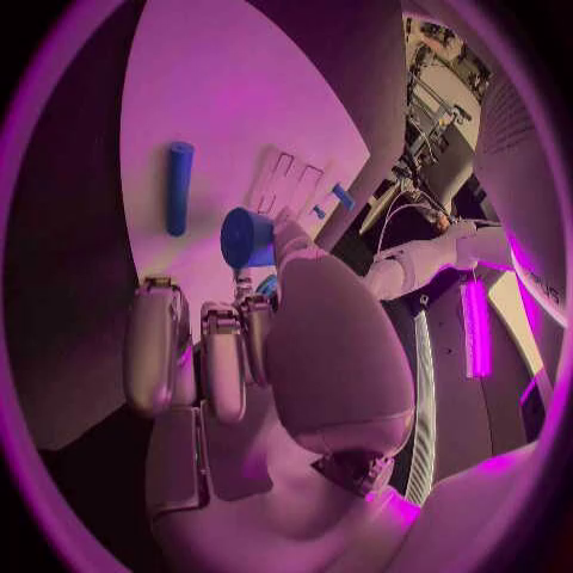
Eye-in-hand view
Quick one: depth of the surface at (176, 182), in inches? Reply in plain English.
Maybe 2.8 in.
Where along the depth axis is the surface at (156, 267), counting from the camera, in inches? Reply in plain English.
That's 4.5 in.
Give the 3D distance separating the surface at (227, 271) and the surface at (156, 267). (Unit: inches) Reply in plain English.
Somewhere around 4.0 in.
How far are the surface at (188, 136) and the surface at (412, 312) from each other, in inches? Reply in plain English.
Best guess: 142.0 in.
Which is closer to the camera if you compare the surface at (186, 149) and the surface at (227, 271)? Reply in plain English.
The surface at (186, 149) is in front.
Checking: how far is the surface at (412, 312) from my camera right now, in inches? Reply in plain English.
Depth: 99.9 in.
